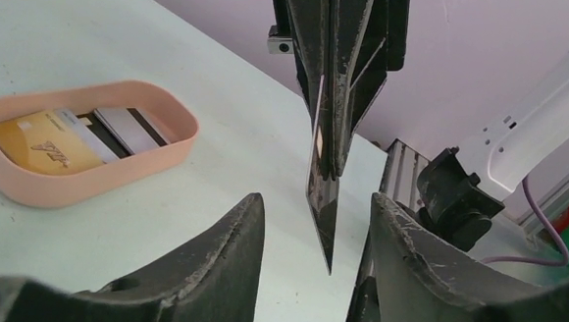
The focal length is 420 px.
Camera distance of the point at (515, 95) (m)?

approximately 0.686m

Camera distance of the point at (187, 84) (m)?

approximately 0.596m

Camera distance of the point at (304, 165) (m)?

approximately 0.584m

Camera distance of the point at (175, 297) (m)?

approximately 0.062m

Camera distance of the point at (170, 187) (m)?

approximately 0.438m

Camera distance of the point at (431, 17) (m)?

approximately 0.680m

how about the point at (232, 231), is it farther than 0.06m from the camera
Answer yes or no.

yes

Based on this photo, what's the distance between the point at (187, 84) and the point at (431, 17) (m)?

approximately 0.410m

